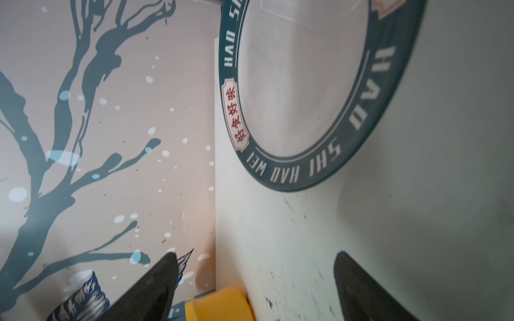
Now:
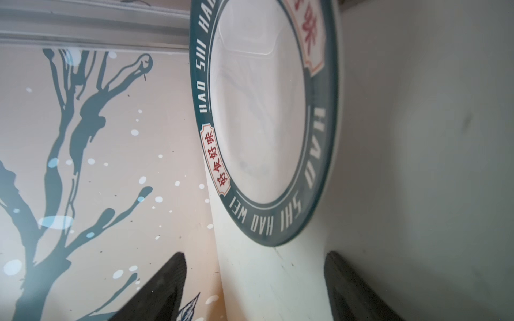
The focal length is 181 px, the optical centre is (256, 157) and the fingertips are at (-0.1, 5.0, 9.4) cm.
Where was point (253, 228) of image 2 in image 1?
[274, 179]
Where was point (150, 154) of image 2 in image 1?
[162, 106]
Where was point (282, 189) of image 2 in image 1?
[312, 142]
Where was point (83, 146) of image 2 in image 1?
[96, 84]
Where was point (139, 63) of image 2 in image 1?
[161, 4]
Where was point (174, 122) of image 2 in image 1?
[190, 77]
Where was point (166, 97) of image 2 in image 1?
[185, 49]
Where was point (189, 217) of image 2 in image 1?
[192, 176]
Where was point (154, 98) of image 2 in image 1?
[173, 46]
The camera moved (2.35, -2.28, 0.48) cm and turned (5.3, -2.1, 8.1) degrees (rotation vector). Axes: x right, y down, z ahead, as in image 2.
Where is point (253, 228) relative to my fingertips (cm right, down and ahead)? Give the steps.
In image 1: (274, 179)
Lens distortion: small
Without the rotation = (274, 179) rotated by (-5.3, 2.1, -8.1) degrees = (285, 193)
Parallax in y = 193 - 228 = -35 px
Pixels from centre = 193 - 157 = 36 px
Depth = (focal length * move down - pixels from centre * move ahead) / parallax = (181 * (-2.28) - 36 * 0.48) / (-35) = (-412.68 - 17.28) / (-35) = -429.96 / (-35) = 12.3 cm
Right of the camera ≈ -0.2 cm
Down from the camera ≈ 4.5 cm
From the fingertips = (right, down, depth) - fingertips = (-0.2, 4.5, 12.3) - (-0.1, 5.0, 9.4) = (-0.1, -0.5, 2.9) cm
Is that point where the fingertips would close? no
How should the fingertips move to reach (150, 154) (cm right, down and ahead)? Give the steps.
In image 1: (162, 106)
Lens distortion: small
Without the rotation = (162, 106) rotated by (-5.3, 2.1, -8.1) degrees = (167, 137)
Parallax in x = 167 - 150 = 17 px
Pixels from centre = 167 - 256 = -89 px
Depth = (focal length * move right - pixels from centre * move ahead) / parallax = (181 * 2.35 - (-89) * 0.48) / 17 = (425.35 - (-42.72)) / 17 = 468.07 / 17 = 27.5 cm
Right of the camera = (x - centre x) * depth / focal length = (150 - 256) * 27.5 / 181 = -16.1 cm
Down from the camera = (y - centre y) * depth / focal length = (154 - 157) * 27.5 / 181 = -0.5 cm
From the fingertips = (right, down, depth) - fingertips = (-16.1, -0.5, 27.5) - (-0.1, 5.0, 9.4) = (-16.0, -5.5, 18.1) cm
Is that point where the fingertips would close? no
